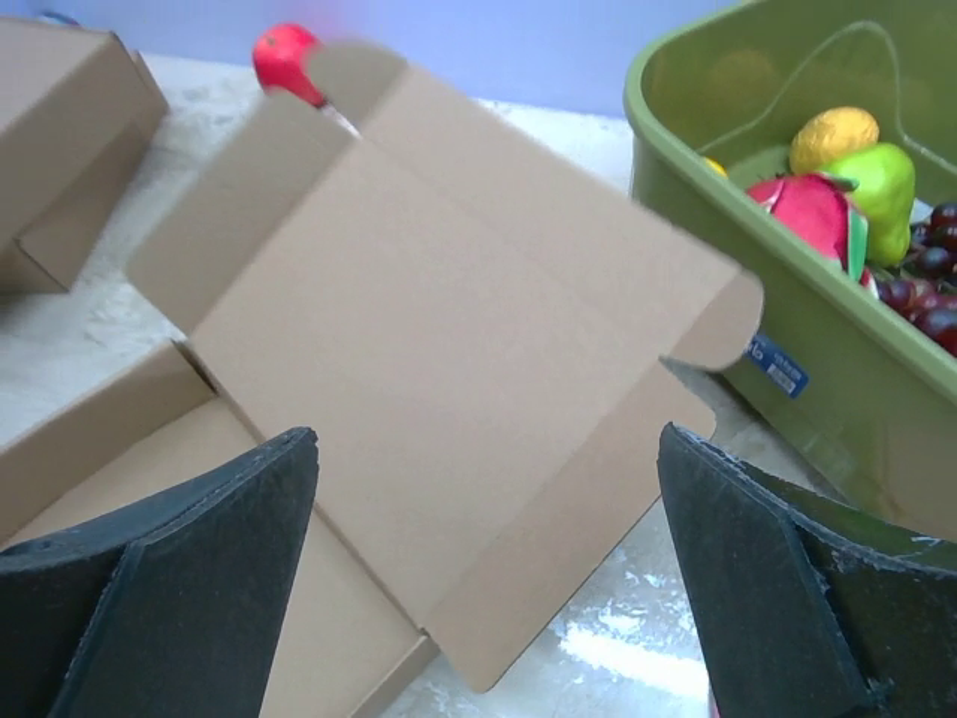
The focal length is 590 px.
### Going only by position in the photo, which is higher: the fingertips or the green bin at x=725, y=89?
The green bin at x=725, y=89.

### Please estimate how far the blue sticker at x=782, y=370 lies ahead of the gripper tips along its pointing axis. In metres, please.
About 0.131 metres.

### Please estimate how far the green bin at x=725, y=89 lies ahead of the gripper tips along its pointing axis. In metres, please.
About 0.348 metres.

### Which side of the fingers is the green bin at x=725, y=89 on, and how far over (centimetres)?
Right 17.3 centimetres.

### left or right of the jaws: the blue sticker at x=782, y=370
Right.

